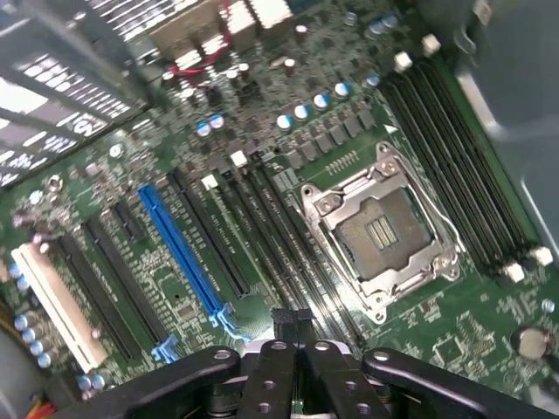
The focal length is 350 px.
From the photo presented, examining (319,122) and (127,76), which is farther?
(319,122)

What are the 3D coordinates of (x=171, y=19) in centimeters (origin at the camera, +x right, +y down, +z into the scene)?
(-5.7, -10.4, 18.2)

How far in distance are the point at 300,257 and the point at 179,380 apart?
0.14 metres

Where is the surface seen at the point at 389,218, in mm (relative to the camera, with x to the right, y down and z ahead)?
(71, 3, 222)

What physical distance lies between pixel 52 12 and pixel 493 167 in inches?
9.88

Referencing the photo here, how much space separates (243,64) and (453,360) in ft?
0.78

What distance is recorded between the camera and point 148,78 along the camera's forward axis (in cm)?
21.1

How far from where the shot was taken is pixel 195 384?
0.292 ft

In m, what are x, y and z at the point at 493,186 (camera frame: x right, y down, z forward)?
(0.139, -0.018, 0.221)

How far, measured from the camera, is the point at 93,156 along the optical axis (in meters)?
0.22

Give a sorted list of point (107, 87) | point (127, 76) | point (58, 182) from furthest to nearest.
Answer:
point (58, 182), point (127, 76), point (107, 87)

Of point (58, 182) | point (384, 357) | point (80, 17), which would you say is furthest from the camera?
point (58, 182)

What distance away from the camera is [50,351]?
0.22m

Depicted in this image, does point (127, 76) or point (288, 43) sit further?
point (288, 43)

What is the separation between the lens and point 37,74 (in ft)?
0.44

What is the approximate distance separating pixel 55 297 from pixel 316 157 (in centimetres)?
18.3

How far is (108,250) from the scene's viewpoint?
0.716ft

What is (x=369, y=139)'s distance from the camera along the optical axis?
223 mm

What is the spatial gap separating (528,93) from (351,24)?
11.1cm

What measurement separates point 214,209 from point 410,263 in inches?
5.13

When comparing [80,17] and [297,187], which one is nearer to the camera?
[80,17]

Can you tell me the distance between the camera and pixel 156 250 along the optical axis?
22.2cm

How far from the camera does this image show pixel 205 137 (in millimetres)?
219
